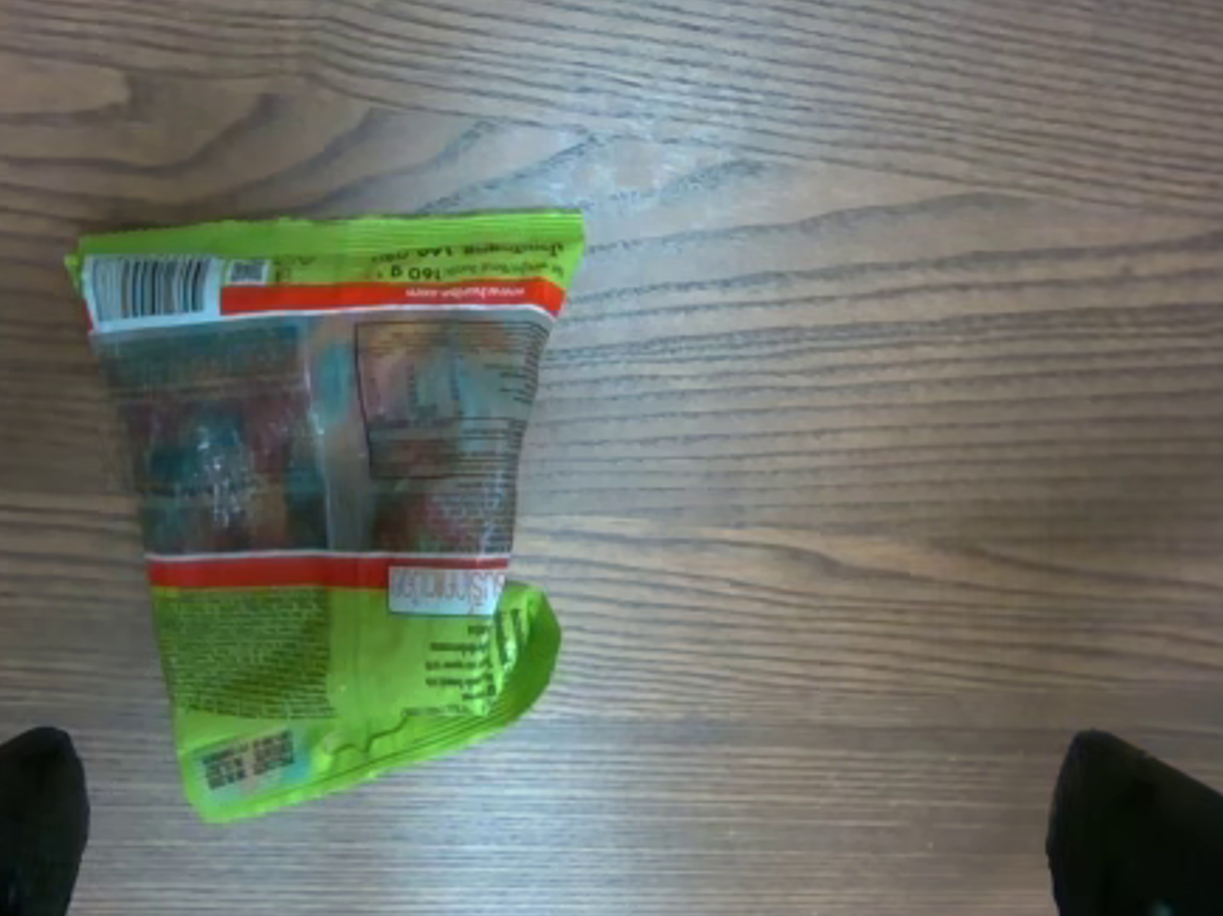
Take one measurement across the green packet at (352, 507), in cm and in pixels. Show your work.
Real size ≈ 16.0 cm
Edges: (323, 220), (379, 772)
Size in pixels = sqrt((379 - 323)^2 + (772 - 220)^2) = 555 px
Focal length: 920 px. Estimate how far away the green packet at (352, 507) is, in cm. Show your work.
Distance = focal length * real size / size in pixels = 920 * 16.0 / 555 = 26.5 cm
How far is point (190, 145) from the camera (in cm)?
26.0
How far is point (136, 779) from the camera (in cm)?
30.1
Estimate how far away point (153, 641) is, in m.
0.291
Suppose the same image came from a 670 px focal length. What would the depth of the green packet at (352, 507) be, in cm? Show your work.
Distance = focal length * real size / size in pixels = 670 * 16.0 / 555 = 19.3 cm
